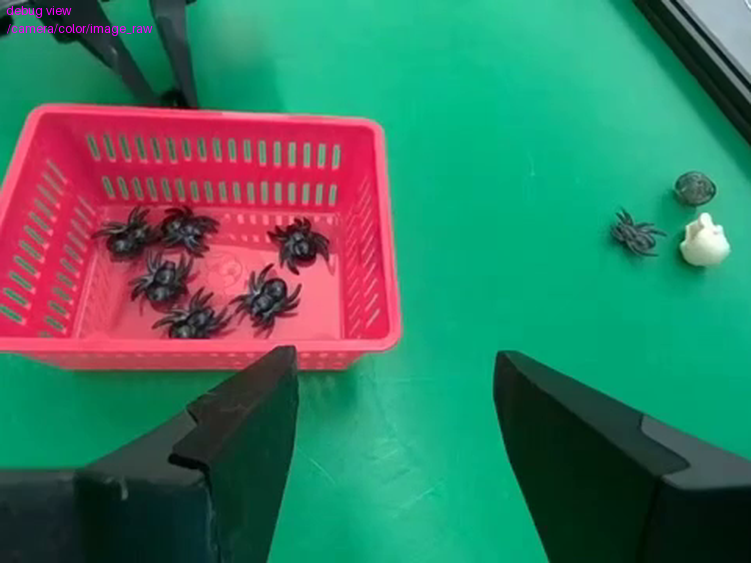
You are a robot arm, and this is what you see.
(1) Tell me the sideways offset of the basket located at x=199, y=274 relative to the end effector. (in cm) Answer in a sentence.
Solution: The lateral shift required before the jaws line up with the basket located at x=199, y=274 is 8.6 centimeters left.
